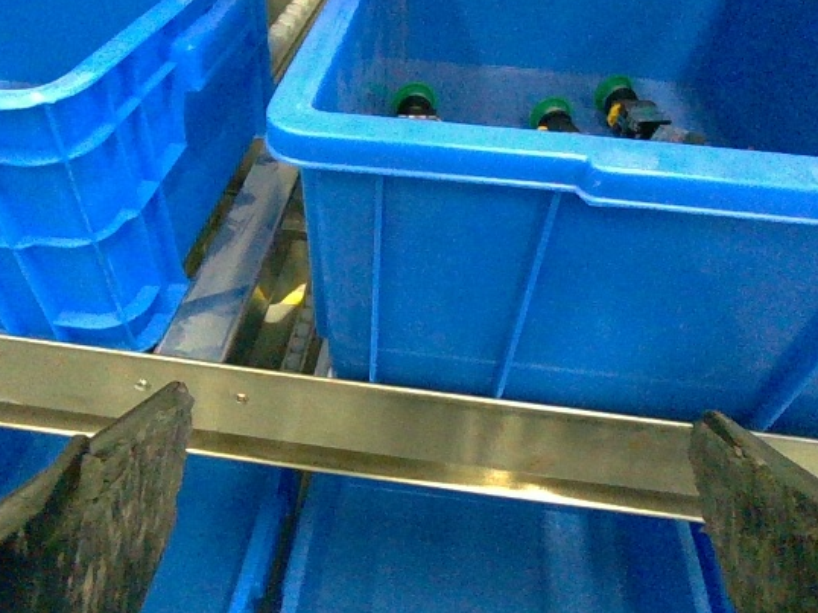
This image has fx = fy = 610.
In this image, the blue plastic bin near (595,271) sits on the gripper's right.
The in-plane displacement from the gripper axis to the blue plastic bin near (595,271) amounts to 77 millimetres to the right and 51 millimetres down.
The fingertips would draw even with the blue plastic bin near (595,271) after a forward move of 139 millimetres.
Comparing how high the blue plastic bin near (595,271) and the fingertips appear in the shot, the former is higher.
